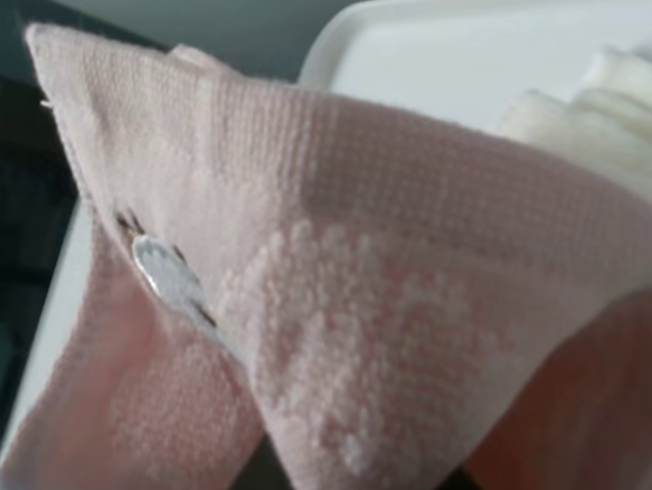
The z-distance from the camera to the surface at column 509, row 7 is 27cm.
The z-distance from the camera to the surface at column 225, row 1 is 49cm.
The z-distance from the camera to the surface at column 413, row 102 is 30cm.
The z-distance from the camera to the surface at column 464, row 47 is 29cm.
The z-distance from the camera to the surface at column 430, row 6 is 31cm.
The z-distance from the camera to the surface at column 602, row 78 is 22cm.
